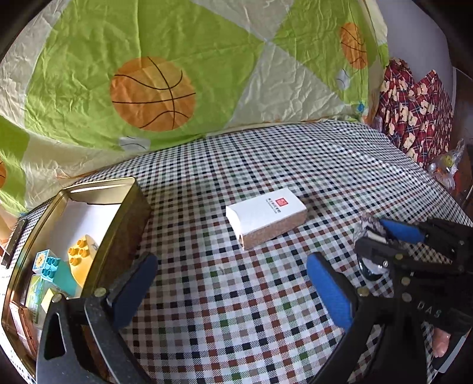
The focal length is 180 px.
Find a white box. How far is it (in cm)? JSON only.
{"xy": [258, 219], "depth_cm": 17.2}
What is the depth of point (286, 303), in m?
0.132
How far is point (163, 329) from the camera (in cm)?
11.9
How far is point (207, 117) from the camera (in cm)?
32.7
